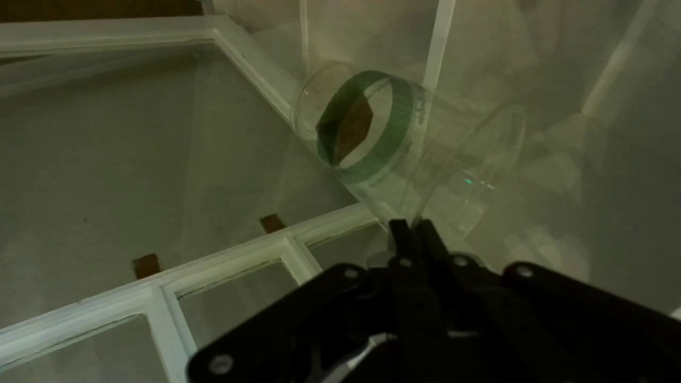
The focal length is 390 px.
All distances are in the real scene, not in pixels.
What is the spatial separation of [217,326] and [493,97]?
41.6 centimetres

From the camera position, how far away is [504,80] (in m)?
0.483

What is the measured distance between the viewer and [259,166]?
1.742ft

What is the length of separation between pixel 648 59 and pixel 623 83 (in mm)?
51

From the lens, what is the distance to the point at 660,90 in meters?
0.598

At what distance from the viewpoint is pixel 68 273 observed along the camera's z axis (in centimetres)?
36.8

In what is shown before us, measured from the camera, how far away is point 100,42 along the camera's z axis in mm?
691

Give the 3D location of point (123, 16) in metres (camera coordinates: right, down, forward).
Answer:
(-0.463, -0.374, 0.823)

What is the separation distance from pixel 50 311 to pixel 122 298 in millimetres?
52

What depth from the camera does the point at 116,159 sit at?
1.682 ft

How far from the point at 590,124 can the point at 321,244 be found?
22.94 inches

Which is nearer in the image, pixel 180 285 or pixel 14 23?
pixel 180 285

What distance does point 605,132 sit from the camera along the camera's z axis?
2.254ft

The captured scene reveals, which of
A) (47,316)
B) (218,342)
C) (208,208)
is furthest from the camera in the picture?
(208,208)

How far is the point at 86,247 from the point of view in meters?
0.397

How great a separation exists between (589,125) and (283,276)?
0.626 meters

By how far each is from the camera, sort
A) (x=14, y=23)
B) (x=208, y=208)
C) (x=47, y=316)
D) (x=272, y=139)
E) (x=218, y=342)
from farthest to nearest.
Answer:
1. (x=14, y=23)
2. (x=272, y=139)
3. (x=208, y=208)
4. (x=47, y=316)
5. (x=218, y=342)

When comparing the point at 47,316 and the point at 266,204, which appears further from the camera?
the point at 266,204

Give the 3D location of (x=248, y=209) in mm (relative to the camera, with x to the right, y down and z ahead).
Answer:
(-113, 18, 463)

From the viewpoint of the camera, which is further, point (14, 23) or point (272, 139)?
point (14, 23)

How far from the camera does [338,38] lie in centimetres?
65.5

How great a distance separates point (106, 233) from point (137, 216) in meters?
0.036

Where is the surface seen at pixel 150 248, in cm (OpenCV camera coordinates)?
(-19.8, 5.6, 40.2)
